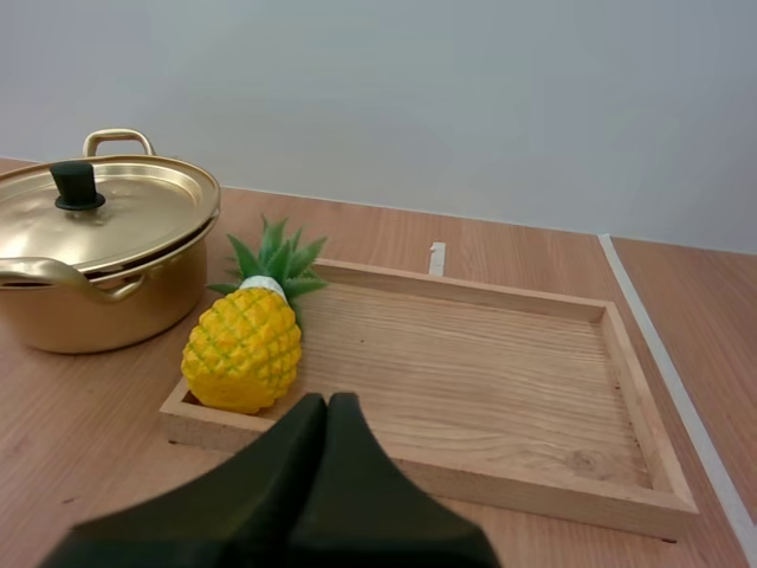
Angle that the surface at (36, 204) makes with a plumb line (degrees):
80°
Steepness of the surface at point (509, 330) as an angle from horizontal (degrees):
1°
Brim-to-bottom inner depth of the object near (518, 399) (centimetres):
1.6 centimeters
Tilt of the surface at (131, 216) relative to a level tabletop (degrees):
7°
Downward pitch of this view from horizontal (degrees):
36°
